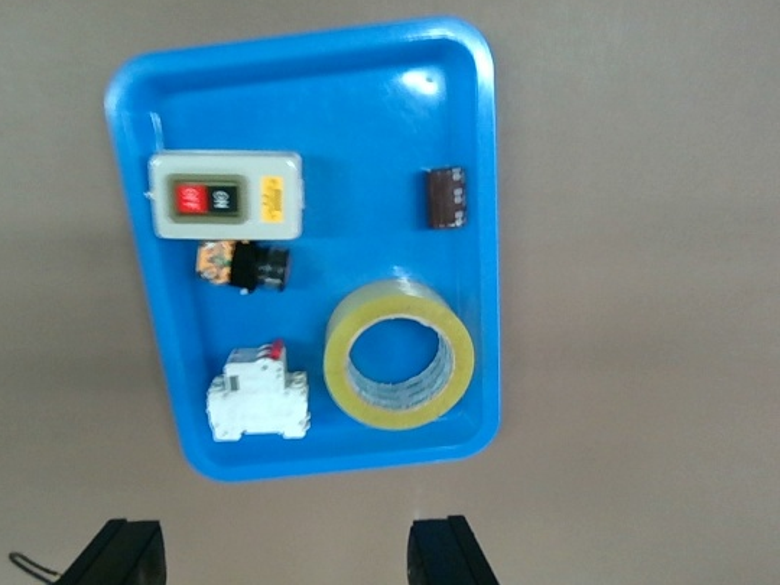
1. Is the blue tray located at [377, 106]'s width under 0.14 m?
No
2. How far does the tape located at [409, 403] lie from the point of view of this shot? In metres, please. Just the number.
0.445
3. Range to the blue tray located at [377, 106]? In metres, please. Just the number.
0.406
